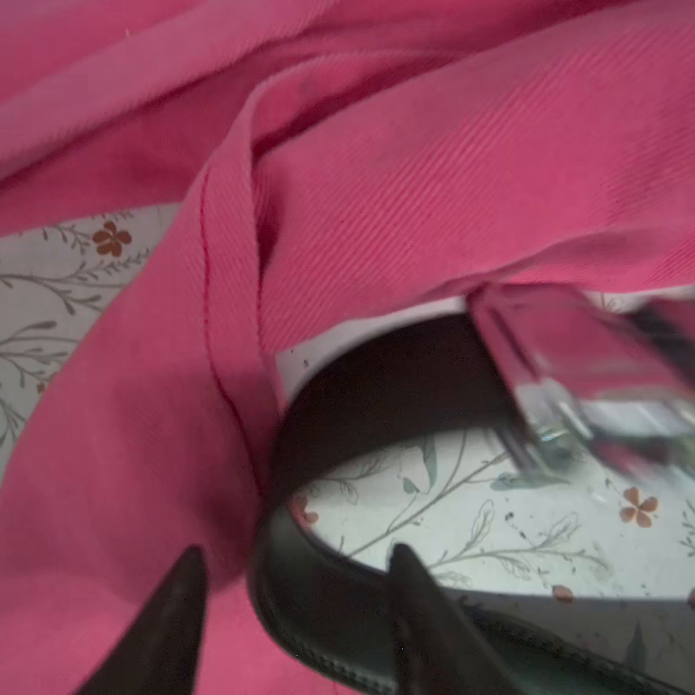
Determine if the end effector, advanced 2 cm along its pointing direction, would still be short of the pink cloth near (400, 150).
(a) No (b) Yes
(b) Yes
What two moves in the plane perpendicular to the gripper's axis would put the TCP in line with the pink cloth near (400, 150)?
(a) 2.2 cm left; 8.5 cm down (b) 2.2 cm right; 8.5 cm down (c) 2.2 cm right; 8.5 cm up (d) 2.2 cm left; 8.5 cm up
(c) 2.2 cm right; 8.5 cm up
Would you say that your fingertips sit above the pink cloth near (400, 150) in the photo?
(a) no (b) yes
(a) no
